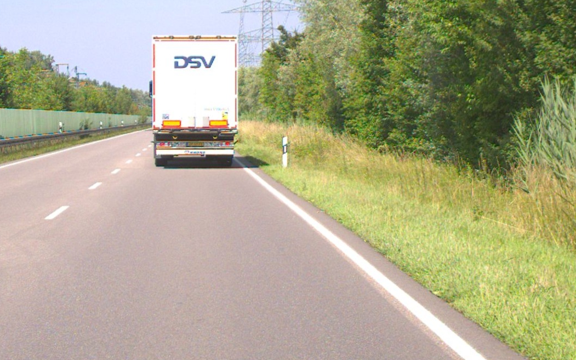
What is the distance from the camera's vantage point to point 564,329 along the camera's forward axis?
12.1 m

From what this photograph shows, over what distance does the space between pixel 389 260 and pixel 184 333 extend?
663 centimetres

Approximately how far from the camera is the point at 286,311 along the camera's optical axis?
567 inches

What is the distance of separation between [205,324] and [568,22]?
2370 cm

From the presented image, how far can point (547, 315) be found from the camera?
1282 cm

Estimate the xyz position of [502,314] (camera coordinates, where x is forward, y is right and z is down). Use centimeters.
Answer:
(1356, 153, 96)

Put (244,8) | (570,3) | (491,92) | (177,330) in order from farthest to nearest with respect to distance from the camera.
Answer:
(244,8), (491,92), (570,3), (177,330)

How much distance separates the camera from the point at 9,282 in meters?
16.9

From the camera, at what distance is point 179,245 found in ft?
70.8

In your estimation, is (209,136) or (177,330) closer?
(177,330)

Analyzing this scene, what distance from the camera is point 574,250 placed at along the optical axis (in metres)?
19.7

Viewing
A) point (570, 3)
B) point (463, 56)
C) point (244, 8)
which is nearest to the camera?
point (570, 3)

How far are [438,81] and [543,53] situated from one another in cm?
1399

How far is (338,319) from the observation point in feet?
45.9

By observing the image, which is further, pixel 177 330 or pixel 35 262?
pixel 35 262

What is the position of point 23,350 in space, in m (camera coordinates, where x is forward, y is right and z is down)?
(12.14, -1.71, 1.10)

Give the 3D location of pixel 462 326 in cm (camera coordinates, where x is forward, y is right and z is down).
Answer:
(1328, 123, 102)

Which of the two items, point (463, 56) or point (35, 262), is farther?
point (463, 56)

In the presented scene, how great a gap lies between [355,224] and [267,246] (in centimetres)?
425

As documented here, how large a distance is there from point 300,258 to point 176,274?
2.18 m

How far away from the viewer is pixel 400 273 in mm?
17644

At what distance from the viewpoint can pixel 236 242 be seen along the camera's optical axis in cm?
2191

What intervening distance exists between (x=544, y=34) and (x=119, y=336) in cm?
2434
